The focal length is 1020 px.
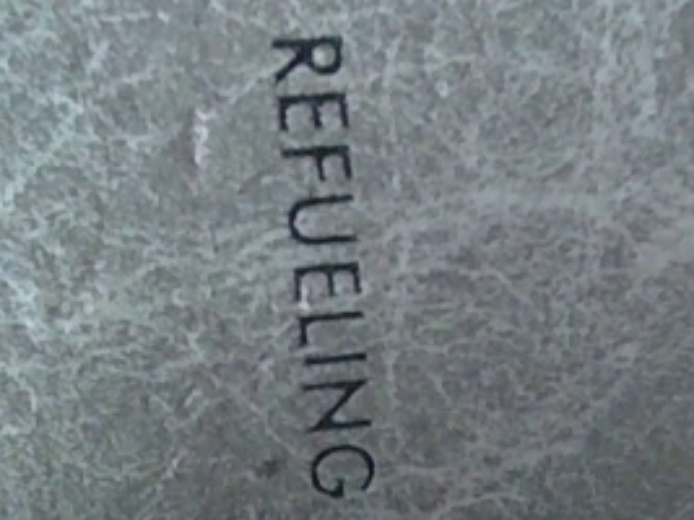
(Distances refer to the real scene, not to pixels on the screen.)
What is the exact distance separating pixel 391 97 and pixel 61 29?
0.021 meters

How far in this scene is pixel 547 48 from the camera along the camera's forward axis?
6.8 cm

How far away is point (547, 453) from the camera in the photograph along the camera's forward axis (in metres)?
0.074

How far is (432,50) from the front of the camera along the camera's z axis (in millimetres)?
67

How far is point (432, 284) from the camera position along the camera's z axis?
71 mm

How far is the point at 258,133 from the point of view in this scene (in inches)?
2.66

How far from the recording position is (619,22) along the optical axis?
0.068m

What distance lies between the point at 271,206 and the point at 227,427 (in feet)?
0.053

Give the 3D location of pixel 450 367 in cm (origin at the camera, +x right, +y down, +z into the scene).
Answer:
(0.7, 0.8, 7.2)

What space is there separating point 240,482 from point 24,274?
2.1 cm

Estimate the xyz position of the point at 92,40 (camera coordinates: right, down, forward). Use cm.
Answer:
(-1.6, -1.4, 6.6)

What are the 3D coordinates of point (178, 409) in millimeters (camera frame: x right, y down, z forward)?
(-12, 11, 71)

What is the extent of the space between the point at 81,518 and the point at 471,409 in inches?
1.15

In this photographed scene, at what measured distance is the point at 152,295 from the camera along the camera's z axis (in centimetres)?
6.9

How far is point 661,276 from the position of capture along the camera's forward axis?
0.236ft

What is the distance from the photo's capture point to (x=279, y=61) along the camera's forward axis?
0.218 ft

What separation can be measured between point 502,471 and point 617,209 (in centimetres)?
2.1
